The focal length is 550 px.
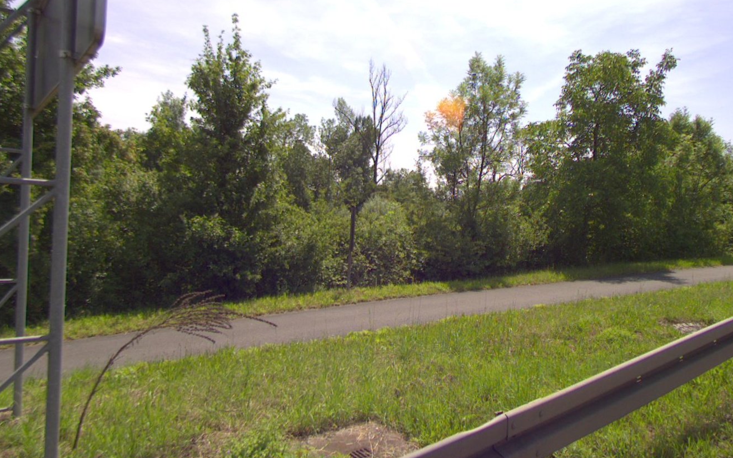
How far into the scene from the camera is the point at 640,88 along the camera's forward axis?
1730 centimetres

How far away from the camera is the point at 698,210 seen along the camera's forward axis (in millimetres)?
23617

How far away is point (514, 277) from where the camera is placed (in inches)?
565

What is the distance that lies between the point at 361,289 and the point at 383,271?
153 centimetres

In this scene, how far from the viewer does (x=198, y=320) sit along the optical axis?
9378 millimetres

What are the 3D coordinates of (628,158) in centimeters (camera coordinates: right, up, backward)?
(912, 237, -1921)

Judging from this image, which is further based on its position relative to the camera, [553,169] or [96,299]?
[553,169]

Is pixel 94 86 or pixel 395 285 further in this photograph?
pixel 395 285

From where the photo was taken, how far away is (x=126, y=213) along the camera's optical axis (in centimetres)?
1044

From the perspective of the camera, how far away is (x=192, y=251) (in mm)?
10620

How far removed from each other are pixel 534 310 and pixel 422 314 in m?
1.94

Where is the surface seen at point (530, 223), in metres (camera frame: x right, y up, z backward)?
(4.77, 0.16, -16.08)

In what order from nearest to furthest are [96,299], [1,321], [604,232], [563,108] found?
1. [1,321]
2. [96,299]
3. [604,232]
4. [563,108]

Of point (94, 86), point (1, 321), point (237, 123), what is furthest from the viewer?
point (237, 123)

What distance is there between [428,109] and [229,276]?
897 centimetres

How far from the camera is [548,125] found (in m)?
19.3

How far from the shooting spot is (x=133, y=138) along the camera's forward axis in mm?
12715

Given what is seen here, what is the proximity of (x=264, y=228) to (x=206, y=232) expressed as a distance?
5.83ft

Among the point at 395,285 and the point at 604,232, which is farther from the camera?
the point at 604,232

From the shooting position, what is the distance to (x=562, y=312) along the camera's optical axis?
8.73 meters

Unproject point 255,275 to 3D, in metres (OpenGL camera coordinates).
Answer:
(-2.54, -1.04, -12.67)

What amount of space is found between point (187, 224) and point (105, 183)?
2166 millimetres

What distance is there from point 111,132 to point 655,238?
16962 mm
